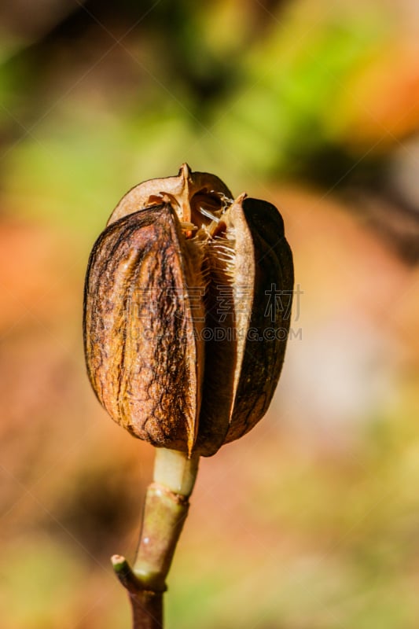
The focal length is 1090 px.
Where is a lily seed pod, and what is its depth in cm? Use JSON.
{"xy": [188, 310], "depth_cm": 15.2}
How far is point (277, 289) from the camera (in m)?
0.159
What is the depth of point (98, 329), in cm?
15.9
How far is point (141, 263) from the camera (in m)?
0.153
